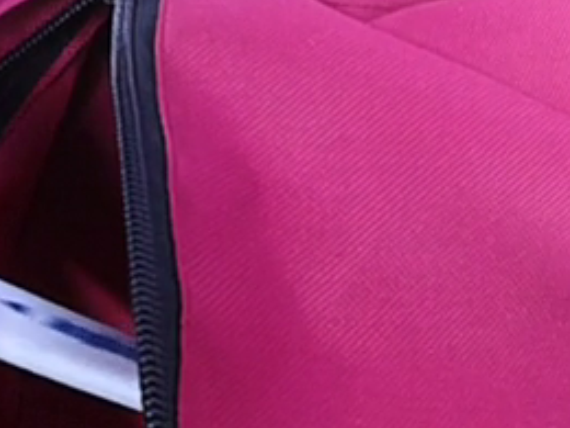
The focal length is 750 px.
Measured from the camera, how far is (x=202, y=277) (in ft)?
0.462

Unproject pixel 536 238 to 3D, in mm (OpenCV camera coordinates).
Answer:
(54, 5, 154)

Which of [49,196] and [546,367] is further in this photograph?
[49,196]

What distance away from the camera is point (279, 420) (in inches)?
5.22

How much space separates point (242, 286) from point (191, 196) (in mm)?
21

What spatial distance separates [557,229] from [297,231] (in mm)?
58

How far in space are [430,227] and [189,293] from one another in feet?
0.168

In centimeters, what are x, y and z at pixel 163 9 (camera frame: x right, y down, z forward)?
(-2.6, -4.5, 15.9)

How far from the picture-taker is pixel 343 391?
0.137 metres

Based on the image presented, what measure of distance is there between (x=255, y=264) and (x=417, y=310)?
34 mm

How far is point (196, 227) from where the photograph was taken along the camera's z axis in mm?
144

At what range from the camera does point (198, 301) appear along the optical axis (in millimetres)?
139

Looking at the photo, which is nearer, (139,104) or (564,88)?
(139,104)

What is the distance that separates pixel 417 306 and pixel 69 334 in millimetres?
68

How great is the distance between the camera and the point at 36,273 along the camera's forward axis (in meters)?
0.169

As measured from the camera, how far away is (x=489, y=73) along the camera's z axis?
7.22 inches

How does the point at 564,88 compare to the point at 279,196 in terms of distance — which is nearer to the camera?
the point at 279,196

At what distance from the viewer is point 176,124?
0.151 metres

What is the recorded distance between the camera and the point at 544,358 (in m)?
0.147

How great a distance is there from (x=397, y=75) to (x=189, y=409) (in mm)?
86

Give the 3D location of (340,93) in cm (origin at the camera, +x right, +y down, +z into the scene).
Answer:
(1.2, -2.6, 16.0)
